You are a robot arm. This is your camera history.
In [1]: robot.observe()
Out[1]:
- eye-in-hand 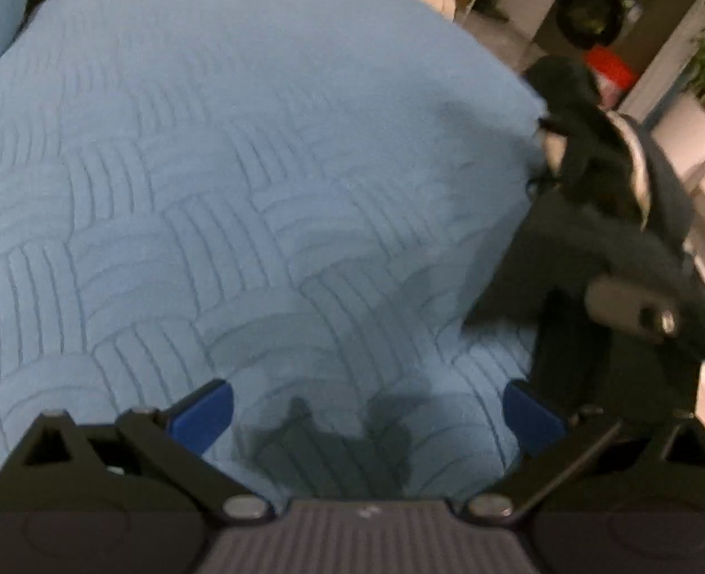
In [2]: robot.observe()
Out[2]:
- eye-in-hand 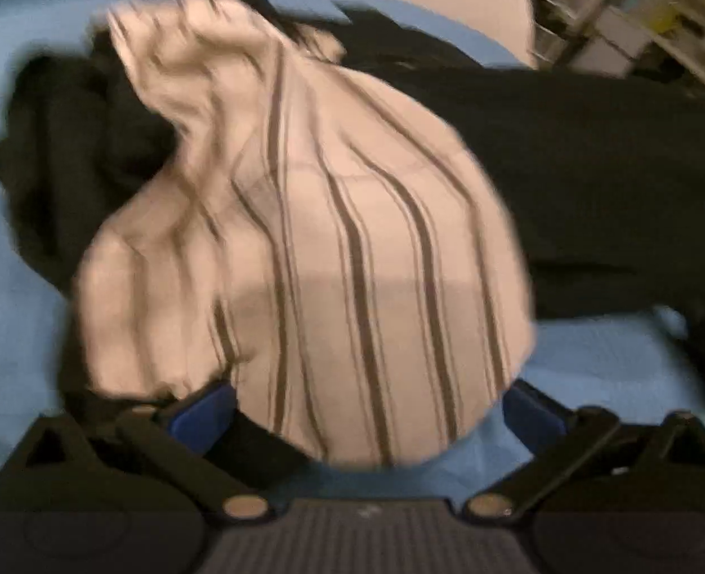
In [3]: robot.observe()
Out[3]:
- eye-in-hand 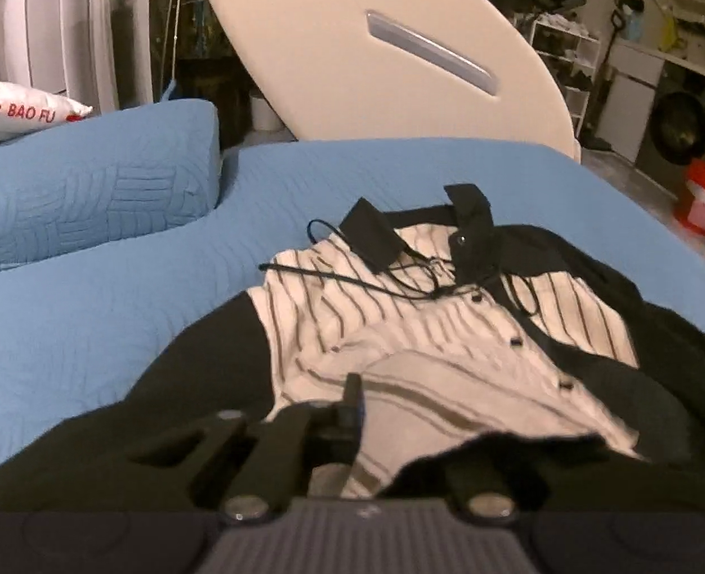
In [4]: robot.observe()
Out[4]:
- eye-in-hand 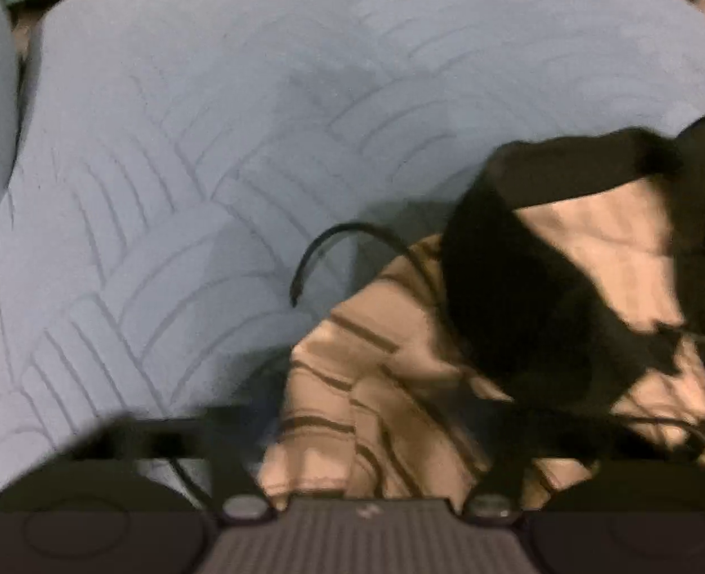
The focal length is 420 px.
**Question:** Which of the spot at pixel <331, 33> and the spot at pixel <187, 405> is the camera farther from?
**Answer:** The spot at pixel <331, 33>.

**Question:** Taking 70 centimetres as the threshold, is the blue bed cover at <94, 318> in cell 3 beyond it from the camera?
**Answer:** No.

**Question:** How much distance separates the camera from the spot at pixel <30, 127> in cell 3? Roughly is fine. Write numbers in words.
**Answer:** Sixty-two centimetres.

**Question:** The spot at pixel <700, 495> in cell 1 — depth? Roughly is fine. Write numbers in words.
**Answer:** Five centimetres.

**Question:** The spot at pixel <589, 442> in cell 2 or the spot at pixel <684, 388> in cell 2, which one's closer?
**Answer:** The spot at pixel <589, 442> in cell 2.

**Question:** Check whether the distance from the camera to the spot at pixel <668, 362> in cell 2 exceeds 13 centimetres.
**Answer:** Yes.

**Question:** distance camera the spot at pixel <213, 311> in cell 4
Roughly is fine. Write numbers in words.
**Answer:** Seventeen centimetres.

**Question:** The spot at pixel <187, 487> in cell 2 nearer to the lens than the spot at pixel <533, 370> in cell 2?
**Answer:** Yes.

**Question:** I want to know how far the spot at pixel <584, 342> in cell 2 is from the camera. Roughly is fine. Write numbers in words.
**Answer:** Twenty-five centimetres.

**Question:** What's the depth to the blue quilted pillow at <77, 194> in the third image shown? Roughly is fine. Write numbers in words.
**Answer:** Fifty centimetres.

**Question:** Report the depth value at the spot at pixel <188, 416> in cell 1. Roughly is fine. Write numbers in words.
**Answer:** Eleven centimetres.

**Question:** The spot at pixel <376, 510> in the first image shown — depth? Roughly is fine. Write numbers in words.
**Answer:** Six centimetres.

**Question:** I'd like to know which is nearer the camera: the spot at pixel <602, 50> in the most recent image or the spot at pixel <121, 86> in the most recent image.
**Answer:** The spot at pixel <121, 86> in the most recent image.

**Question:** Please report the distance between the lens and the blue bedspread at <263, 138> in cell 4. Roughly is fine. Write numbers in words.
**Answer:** Twenty centimetres.

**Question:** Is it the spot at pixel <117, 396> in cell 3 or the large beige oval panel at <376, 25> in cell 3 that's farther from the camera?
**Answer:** The large beige oval panel at <376, 25> in cell 3.

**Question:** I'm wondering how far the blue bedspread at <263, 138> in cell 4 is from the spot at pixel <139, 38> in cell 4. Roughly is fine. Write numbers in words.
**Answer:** Fifteen centimetres.

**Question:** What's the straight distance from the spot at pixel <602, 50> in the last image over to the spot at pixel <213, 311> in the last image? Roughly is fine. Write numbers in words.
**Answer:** Thirty-three centimetres.

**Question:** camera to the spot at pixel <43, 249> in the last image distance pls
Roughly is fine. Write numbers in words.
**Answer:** Eighteen centimetres.

